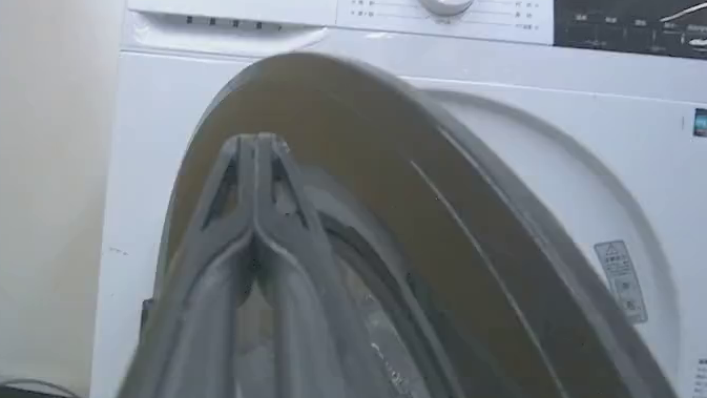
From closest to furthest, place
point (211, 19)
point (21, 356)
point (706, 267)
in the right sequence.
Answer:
point (211, 19) → point (706, 267) → point (21, 356)

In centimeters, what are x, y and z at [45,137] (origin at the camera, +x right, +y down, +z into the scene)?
(-62.7, -11.9, 95.9)

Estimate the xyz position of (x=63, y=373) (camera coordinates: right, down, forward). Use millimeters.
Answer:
(-608, 373, 1052)

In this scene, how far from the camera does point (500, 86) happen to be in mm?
471

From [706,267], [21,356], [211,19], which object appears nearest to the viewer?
[211,19]

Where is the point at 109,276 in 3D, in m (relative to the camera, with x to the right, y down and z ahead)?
(-0.231, 0.076, 0.472)

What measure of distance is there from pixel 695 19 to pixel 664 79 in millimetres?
62

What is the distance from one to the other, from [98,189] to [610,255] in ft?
2.889

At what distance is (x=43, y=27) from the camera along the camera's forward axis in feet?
3.017

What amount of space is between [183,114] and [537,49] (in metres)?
0.324

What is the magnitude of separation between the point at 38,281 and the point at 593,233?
39.84 inches

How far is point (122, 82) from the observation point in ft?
1.459

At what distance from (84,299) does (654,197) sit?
0.994 meters

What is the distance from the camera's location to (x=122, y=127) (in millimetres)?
452

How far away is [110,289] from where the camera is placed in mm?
474

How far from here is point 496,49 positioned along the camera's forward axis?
467mm

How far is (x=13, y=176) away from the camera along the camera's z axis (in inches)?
38.04

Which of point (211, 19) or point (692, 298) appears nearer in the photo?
point (211, 19)

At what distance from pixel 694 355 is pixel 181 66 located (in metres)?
0.534

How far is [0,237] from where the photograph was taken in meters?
0.986

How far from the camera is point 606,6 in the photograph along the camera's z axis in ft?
1.546

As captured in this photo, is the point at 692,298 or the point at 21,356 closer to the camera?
the point at 692,298
